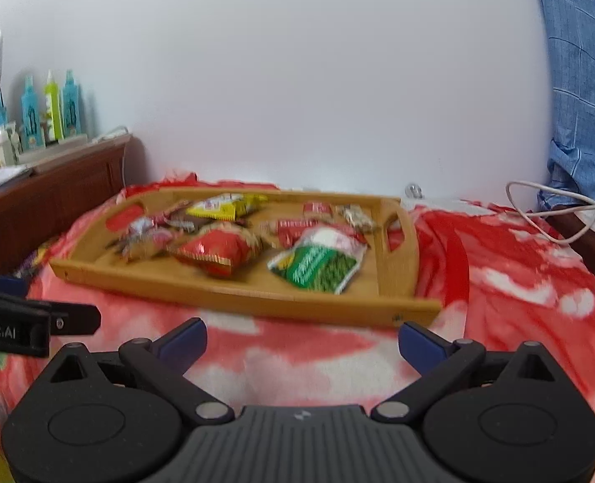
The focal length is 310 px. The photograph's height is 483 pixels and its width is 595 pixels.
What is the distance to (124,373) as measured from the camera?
74 mm

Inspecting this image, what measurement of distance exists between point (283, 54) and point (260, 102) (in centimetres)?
11.0

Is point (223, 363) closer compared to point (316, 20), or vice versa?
point (223, 363)

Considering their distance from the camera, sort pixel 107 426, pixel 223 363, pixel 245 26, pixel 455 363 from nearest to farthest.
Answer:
pixel 107 426 → pixel 455 363 → pixel 223 363 → pixel 245 26

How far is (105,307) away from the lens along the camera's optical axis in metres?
0.23

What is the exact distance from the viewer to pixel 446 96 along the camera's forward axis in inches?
19.66

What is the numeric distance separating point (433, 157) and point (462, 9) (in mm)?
324

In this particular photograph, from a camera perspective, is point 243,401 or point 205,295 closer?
point 243,401

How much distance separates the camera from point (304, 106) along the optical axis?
566 millimetres

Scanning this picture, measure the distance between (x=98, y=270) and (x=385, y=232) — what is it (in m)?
0.29

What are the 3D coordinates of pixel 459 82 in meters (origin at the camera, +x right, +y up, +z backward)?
(0.307, 0.308, -0.480)

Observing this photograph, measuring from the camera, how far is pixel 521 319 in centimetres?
20.6

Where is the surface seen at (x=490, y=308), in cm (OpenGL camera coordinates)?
(16.4, -5.6, -22.2)

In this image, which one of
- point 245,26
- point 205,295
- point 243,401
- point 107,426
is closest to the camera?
point 107,426

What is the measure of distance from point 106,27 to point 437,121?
81.7cm

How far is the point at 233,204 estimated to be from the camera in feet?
1.18

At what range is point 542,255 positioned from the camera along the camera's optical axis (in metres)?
0.33

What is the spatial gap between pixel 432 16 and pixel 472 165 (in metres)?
0.31

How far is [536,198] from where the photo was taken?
51.9cm

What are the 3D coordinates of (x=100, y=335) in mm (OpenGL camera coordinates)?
(-157, -74, -203)

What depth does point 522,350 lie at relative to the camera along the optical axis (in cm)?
7.1

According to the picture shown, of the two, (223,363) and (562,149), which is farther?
(562,149)

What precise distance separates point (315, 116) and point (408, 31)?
0.839ft
